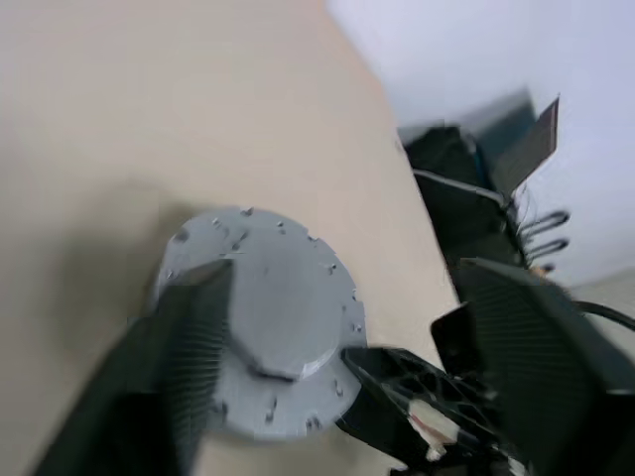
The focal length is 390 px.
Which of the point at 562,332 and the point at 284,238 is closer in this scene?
the point at 562,332

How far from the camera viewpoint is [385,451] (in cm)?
17.3

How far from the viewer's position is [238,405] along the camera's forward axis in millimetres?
125

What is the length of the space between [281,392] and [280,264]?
0.159 ft

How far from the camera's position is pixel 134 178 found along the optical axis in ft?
0.535

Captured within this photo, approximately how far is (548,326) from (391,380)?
0.333ft

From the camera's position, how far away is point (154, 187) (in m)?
0.171

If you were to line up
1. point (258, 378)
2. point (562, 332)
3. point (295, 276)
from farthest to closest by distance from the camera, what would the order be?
point (295, 276) → point (258, 378) → point (562, 332)

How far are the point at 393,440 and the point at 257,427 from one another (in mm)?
74

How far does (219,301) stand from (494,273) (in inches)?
2.48

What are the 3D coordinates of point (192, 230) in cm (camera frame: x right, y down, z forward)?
(-4.6, -0.3, 14.5)

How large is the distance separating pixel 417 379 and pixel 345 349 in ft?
0.116

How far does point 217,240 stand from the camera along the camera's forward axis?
0.148m

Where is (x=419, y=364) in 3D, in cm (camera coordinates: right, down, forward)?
(4.4, 5.5, 17.0)

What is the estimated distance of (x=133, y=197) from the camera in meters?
0.159

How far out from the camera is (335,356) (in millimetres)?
155

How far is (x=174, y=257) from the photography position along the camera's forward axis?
0.135 m

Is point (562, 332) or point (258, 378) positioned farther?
point (258, 378)

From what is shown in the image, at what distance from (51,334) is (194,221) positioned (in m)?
0.058

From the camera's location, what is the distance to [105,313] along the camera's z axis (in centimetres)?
13.0

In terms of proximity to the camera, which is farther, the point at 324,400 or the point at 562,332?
the point at 324,400

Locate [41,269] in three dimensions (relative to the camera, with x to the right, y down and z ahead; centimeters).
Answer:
(-8.5, 1.0, 11.9)

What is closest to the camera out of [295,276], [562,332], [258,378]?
[562,332]
